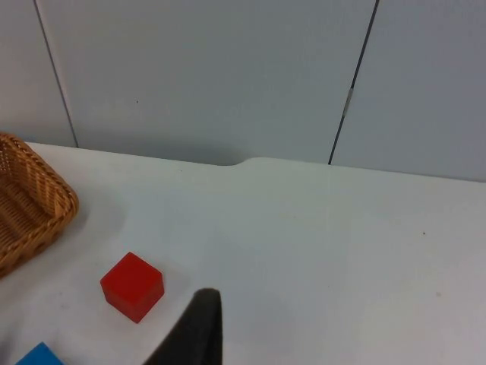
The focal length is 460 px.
(1) Viewing this image upside down (turned, not mirrored), which side of the blue cube located at (x=41, y=351) is the red cube located at (x=132, y=285) on, right or left?
Solution: left
(2) If you guide a person sharing the camera's view toward the blue cube located at (x=41, y=351) by clock directions, with 12 straight ahead, is it closer to 9 o'clock or 3 o'clock?
Solution: 9 o'clock
(3) Panning which way, right or left, would be a mistake if you want the red cube located at (x=132, y=285) centred in the shot?
Solution: right
